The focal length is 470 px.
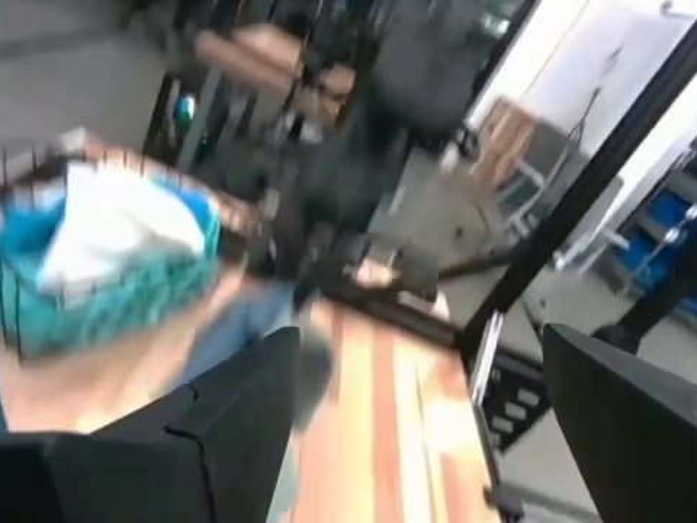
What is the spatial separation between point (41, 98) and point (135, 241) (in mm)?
2463

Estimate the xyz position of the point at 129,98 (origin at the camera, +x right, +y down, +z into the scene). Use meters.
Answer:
(-1.284, -0.964, 2.874)

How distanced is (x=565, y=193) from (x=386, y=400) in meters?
0.413

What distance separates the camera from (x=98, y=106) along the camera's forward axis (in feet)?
8.617

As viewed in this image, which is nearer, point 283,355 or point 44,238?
point 283,355

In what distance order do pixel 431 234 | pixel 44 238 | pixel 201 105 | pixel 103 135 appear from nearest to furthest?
pixel 44 238 < pixel 201 105 < pixel 103 135 < pixel 431 234

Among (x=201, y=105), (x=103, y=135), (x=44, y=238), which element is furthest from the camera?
(x=103, y=135)

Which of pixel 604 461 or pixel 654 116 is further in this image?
pixel 654 116

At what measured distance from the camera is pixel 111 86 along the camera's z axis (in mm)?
2891

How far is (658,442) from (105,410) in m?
0.510

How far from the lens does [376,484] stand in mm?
541

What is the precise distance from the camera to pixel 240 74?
1.798 meters

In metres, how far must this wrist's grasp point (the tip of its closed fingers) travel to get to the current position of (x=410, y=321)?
0.746

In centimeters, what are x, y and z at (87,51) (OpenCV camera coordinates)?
(-166.2, -134.3, 313.1)

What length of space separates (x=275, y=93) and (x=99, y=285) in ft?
4.882

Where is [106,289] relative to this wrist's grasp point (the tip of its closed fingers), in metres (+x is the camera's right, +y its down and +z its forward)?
(-0.260, 0.009, 0.380)

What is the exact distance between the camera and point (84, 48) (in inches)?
124.47

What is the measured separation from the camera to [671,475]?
6.3 centimetres

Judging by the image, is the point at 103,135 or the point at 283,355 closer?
the point at 283,355

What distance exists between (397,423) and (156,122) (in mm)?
2181

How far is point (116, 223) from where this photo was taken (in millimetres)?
486

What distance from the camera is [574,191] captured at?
69.4 cm

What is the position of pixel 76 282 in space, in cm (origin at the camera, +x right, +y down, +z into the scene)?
(-25.6, 2.0, 46.1)

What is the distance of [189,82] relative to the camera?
2218mm

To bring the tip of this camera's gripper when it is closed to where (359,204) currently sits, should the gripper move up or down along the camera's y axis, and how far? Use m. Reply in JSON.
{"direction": "up", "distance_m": 0.101}

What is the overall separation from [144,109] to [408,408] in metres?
2.744

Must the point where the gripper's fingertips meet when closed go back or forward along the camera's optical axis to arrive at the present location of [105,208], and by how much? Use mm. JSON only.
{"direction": "forward", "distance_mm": 374}
